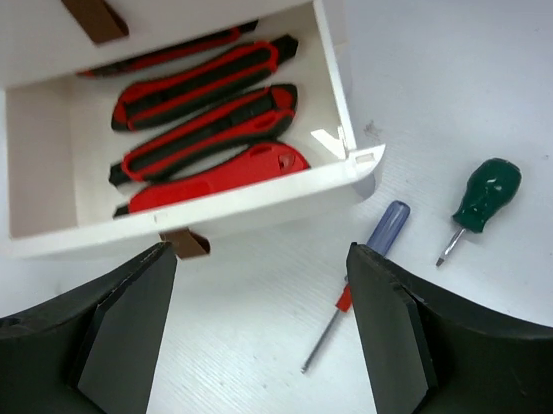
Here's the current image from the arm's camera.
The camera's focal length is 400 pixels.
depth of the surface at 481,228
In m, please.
0.307
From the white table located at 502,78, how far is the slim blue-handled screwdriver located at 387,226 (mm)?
165
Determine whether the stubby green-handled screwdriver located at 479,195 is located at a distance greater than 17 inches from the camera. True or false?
False.
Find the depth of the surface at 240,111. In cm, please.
28.0
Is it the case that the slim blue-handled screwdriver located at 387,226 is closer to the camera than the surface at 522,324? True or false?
False.
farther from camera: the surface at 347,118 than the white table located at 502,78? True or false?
False.
